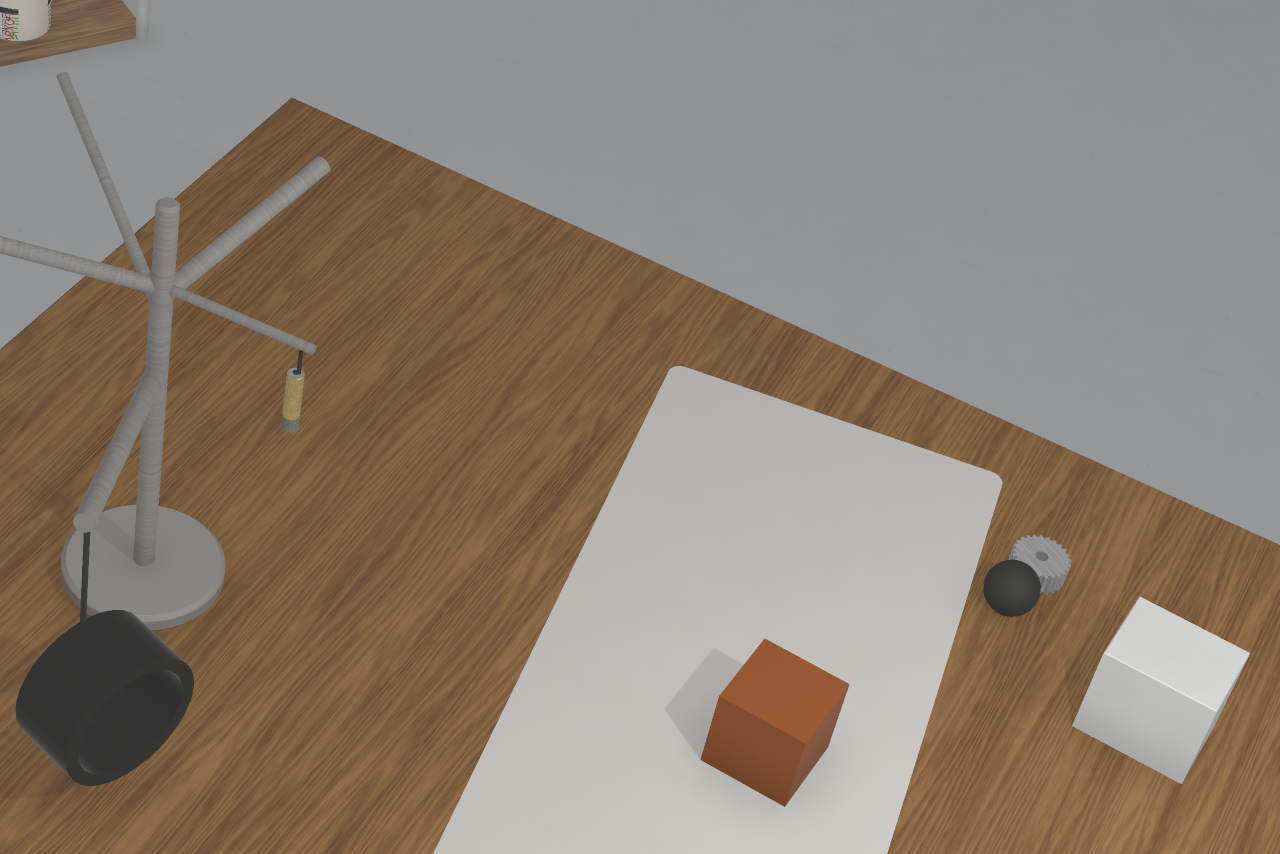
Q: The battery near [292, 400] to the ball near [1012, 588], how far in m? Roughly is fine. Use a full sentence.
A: Going straight from the battery near [292, 400] to the ball near [1012, 588] covers 0.5 m.
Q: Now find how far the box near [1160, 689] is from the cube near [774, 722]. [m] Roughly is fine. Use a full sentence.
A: The cube near [774, 722] and the box near [1160, 689] sit about 0.3 m from each other.
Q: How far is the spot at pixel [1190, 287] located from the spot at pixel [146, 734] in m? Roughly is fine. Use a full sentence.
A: The spot at pixel [146, 734] lies at a distance from the spot at pixel [1190, 287] of about 2.2 m.
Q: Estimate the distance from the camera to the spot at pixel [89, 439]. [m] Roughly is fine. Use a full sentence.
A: Looking through the camera, the spot at pixel [89, 439] is about 1.8 m away.
